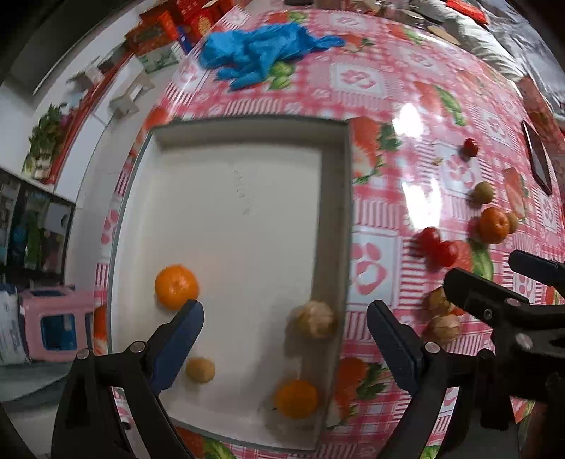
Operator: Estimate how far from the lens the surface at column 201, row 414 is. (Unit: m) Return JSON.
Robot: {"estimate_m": 0.158}
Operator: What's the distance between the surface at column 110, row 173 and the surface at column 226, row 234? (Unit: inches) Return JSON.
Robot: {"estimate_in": 50.9}
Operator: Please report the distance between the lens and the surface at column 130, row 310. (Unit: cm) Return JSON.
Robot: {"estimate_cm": 18.1}
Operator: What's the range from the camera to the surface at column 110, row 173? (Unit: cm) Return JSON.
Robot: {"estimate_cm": 93.4}
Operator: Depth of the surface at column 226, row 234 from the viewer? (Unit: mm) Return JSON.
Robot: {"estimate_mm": 189}
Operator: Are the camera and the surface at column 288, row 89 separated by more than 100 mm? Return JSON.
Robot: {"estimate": true}
